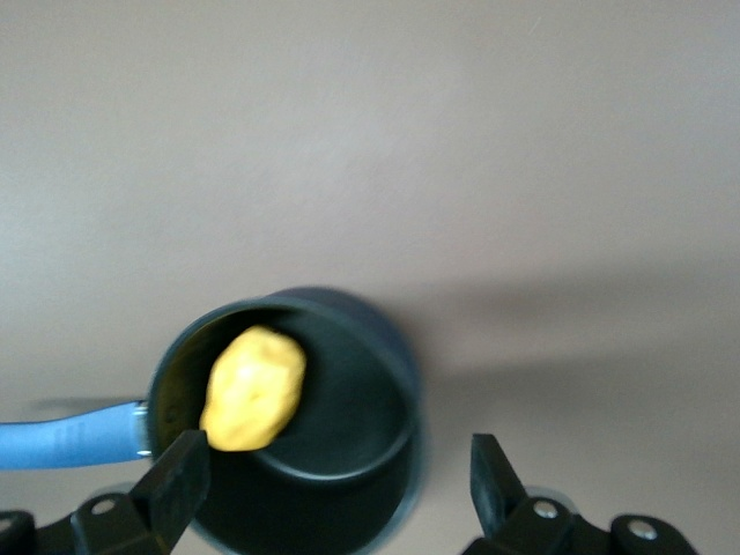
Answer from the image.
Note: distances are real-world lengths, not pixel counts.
Between the spot at pixel (x=657, y=28) and the spot at pixel (x=645, y=205), the distance is 109 mm.
The distance between the lens and the spot at pixel (x=371, y=51) is 304 mm.
The distance between the lens and the spot at pixel (x=112, y=502) is 107 mm.
In this image, the depth of the spot at pixel (x=534, y=95) is roughly 292 mm.
Relative to the camera, the spot at pixel (x=286, y=438) sits at a depth of 334 mm.
The photo places the spot at pixel (x=645, y=205) at a depth of 290 mm.
